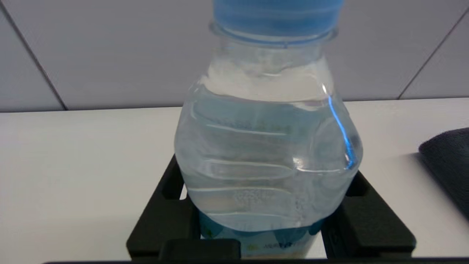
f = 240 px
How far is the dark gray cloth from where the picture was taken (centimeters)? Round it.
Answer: ~22 cm
